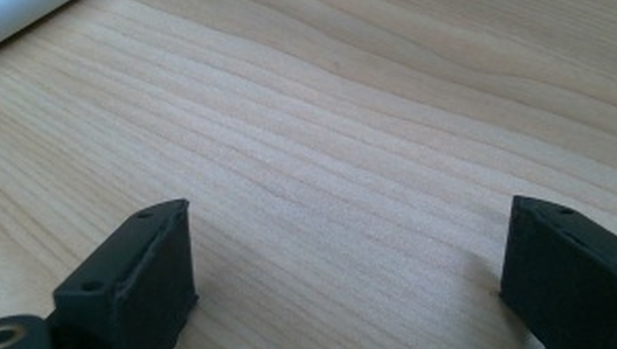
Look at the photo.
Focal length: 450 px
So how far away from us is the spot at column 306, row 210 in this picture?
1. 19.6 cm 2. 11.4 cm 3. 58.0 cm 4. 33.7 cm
2
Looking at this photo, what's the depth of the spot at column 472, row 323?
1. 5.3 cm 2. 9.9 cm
2
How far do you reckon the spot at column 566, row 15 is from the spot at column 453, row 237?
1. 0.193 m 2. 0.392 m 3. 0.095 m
3
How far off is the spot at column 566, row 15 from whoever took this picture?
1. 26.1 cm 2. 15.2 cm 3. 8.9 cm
2
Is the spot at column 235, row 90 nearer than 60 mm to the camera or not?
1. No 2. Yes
1
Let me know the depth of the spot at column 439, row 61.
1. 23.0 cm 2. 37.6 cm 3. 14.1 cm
3
